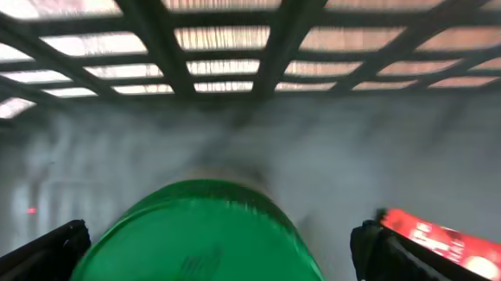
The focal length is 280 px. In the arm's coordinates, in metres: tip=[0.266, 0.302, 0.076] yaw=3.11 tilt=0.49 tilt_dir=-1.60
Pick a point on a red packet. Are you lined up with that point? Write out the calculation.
Red packet: at (440, 238)
Where the gripper would land: (222, 234)
Offset right in the image ≈ 0.110 m
Offset up in the image ≈ -0.015 m
Image right, in the arm's axes = (cos(yaw), sin(yaw)) = (cos(3.11), sin(3.11)) = (-1.000, 0.032)
Image up, in the arm's axes = (-sin(yaw), cos(yaw)) = (-0.032, -1.000)
Move = offset right × image right + offset up × image up = 0.110 × (-1.000, 0.032) + (-0.015) × (-0.032, -1.000) = (-0.110, 0.019) m
New position = tip + move = (0.266, 0.302) + (-0.110, 0.019) = (0.156, 0.321) m
Length of the move = √((-0.110)² + 0.019²) = 0.112 m
Lined up (within 0.02 m)? 0.112 ≥ 0.02, so no
